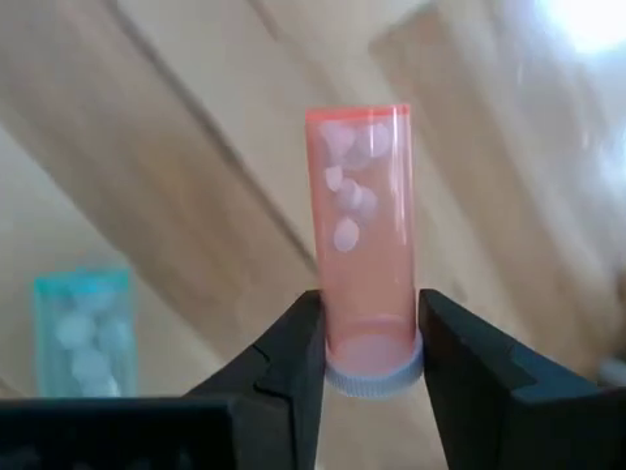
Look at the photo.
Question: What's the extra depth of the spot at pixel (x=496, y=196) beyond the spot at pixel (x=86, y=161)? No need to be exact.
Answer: Around 5 centimeters

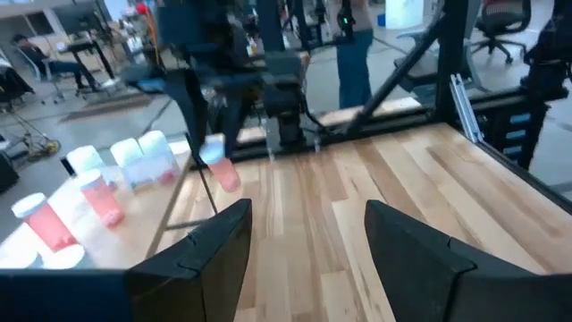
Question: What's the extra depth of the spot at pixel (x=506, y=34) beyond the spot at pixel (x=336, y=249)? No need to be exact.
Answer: Around 288 centimeters

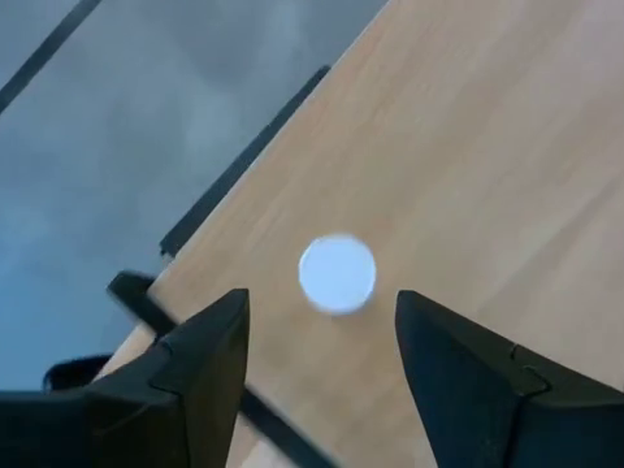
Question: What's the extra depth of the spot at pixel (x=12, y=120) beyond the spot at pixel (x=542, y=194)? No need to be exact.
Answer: Around 124 centimeters

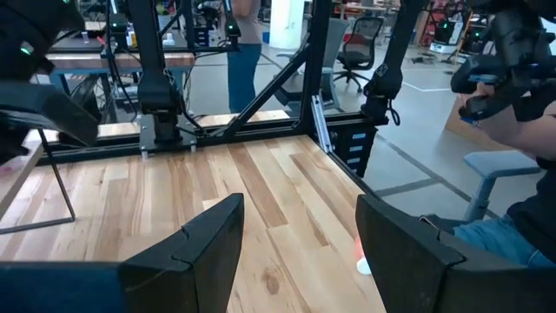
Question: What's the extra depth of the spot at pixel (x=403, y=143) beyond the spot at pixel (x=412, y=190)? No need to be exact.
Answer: Around 68 centimeters

